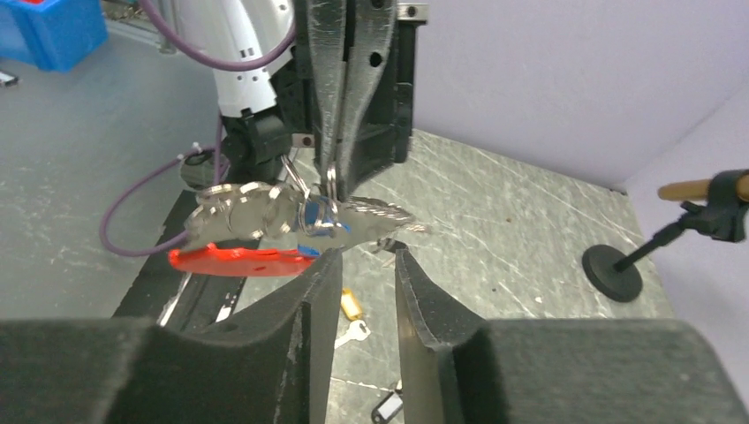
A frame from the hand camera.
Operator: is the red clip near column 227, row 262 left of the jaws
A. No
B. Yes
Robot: B
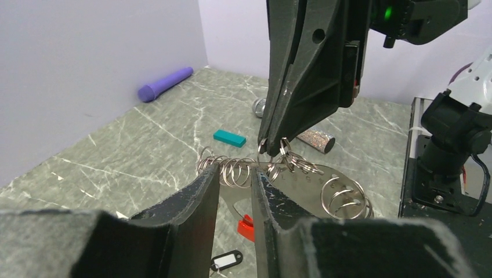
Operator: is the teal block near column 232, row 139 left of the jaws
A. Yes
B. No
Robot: A
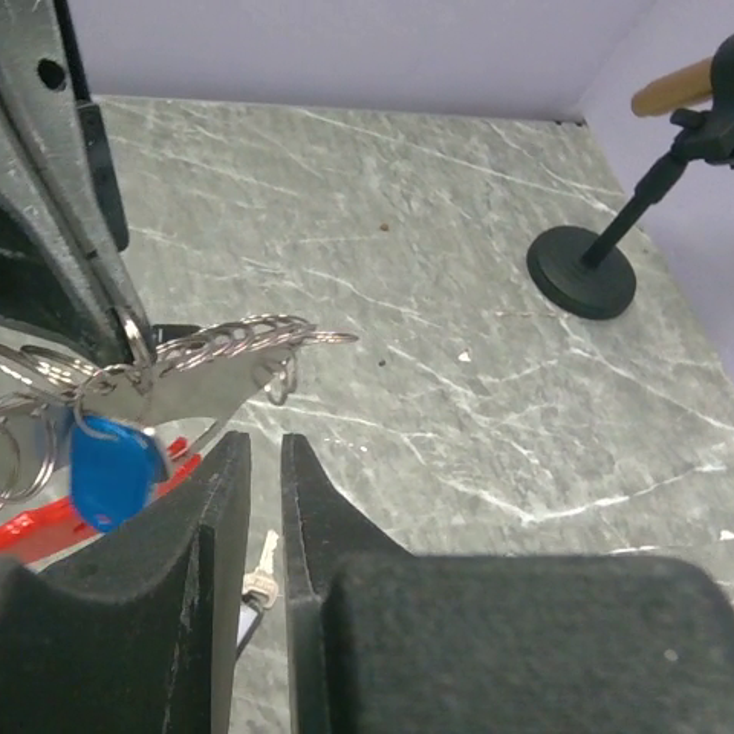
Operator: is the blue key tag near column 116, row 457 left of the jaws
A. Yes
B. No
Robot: A
